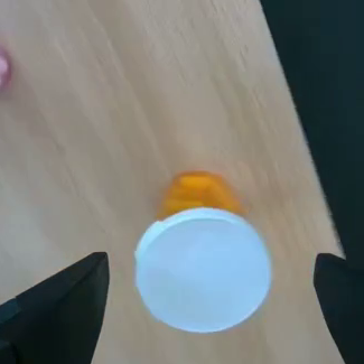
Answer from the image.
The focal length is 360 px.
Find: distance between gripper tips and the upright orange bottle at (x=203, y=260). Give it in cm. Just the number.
0.4

